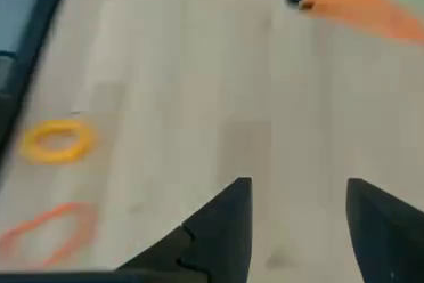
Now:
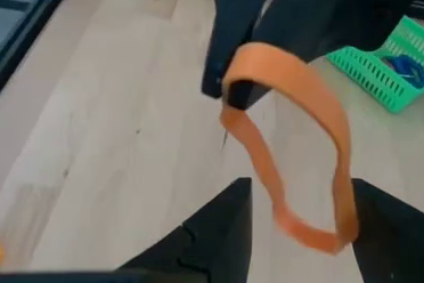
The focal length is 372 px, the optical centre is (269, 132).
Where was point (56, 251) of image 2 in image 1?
[137, 131]
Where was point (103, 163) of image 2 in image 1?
[161, 58]
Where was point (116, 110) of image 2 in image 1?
[165, 10]
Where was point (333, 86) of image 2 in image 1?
out of view
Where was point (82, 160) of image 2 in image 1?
[143, 57]
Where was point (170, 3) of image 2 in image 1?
out of view
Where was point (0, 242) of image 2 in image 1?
[91, 127]
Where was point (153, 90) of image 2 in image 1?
out of view
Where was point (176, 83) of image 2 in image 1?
out of view
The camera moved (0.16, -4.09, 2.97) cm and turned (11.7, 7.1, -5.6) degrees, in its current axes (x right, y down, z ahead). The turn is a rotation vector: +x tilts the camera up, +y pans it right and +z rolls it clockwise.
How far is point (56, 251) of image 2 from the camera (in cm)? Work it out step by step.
Match in image 1: (137, 131)
Lens distortion: small
With the camera's turn undone = (137, 131) rotated by (-11.7, -7.1, 5.6) degrees = (76, 194)
Disparity in y = 194 - 251 = -57 px
Pixels from centre = 194 - 132 = 62 px
Depth = (focal length * move down - pixels from centre * move ahead) / disparity = (372 * (-4.09) - 62 * 2.97) / (-57) = (-1521.48 - 184.14) / (-57) = -1705.62 / (-57) = 29.9 cm
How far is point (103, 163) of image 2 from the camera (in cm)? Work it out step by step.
Match in image 1: (161, 58)
Lens distortion: small
With the camera's turn undone = (161, 58) rotated by (-11.7, -7.1, 5.6) degrees = (116, 121)
Disparity in y = 121 - 163 = -42 px
Pixels from centre = 121 - 132 = -11 px
Depth = (focal length * move down - pixels from centre * move ahead) / disparity = (372 * (-4.09) - (-11) * 2.97) / (-42) = (-1521.48 - (-32.67)) / (-42) = -1488.81 / (-42) = 35.4 cm
